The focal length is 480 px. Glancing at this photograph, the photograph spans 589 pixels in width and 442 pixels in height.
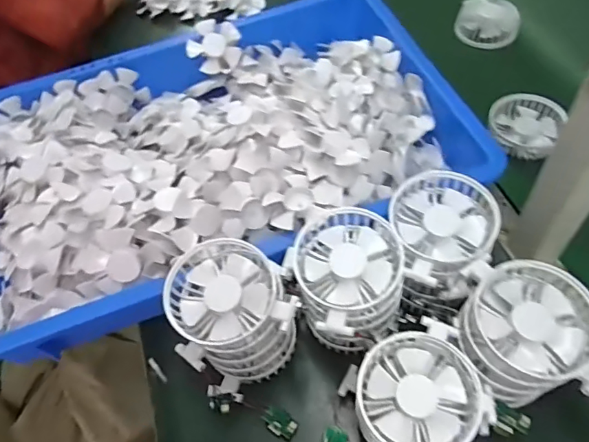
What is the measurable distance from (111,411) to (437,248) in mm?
755

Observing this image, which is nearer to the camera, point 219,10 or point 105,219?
point 105,219

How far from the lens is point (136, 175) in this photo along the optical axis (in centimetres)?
52.8

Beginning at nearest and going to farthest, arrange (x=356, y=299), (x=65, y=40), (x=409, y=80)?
(x=356, y=299) → (x=409, y=80) → (x=65, y=40)

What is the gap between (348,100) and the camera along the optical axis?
562 millimetres

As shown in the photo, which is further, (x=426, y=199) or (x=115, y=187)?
(x=115, y=187)

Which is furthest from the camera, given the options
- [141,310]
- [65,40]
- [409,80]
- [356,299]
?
[65,40]

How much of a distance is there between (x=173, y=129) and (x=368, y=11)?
32.0 centimetres

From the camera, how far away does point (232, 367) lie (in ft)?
1.396

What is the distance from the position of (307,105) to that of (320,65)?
108 mm

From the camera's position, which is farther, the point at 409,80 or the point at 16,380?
the point at 16,380

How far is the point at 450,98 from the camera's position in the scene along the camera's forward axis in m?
0.555

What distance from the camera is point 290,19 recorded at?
67.8cm

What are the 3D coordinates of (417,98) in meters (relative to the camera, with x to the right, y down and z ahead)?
(0.149, -0.148, 0.581)

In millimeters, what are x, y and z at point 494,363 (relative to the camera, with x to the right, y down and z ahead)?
(153, 109, 364)

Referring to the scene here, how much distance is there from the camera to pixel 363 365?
14.31 inches

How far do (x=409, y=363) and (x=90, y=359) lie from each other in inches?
27.82

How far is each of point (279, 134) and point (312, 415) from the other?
0.287 metres

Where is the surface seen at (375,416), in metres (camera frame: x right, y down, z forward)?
(0.063, 0.151, 0.368)

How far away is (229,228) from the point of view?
0.488 meters

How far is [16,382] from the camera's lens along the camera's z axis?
3.255ft

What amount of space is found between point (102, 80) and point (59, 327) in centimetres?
35.4

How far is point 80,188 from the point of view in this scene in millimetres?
503
